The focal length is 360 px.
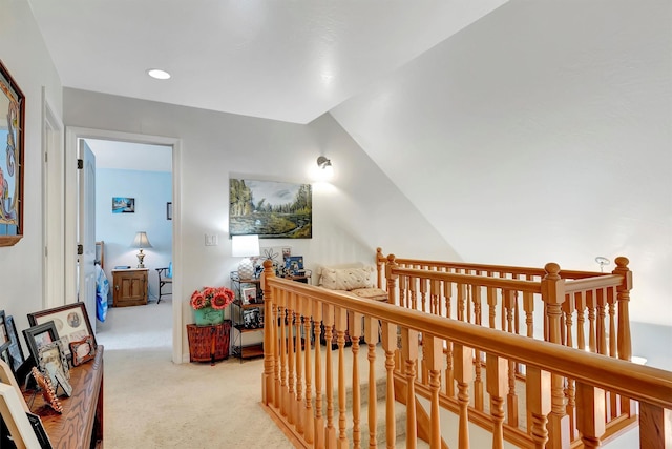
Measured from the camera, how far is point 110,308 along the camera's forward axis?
226 inches

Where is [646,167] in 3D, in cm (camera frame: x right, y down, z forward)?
(196, -36, 229)

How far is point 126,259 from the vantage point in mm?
6410

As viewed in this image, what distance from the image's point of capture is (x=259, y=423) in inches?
87.7

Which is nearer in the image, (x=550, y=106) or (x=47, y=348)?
(x=47, y=348)

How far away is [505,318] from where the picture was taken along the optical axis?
247 cm

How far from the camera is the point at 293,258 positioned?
12.4ft

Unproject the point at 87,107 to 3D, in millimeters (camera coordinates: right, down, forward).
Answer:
(-2005, -941, 2926)

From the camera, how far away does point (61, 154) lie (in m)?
2.78

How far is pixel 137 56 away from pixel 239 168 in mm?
1388

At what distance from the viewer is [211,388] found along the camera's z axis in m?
2.72

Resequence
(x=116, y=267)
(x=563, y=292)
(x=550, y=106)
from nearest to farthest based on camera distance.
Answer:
(x=563, y=292) < (x=550, y=106) < (x=116, y=267)

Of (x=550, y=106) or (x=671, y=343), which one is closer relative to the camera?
(x=550, y=106)

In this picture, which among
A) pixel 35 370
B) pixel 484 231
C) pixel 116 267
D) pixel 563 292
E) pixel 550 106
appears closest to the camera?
pixel 35 370

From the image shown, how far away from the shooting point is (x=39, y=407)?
3.34 feet

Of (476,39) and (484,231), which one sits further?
(484,231)

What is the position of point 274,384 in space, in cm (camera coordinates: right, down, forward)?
(-40, 104, 236)

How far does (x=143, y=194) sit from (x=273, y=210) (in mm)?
4110

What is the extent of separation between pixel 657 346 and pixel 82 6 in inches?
196

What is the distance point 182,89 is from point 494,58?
2282 mm

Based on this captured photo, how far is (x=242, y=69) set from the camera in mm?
2527

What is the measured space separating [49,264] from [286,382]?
78.8 inches

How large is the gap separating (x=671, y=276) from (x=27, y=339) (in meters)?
4.00
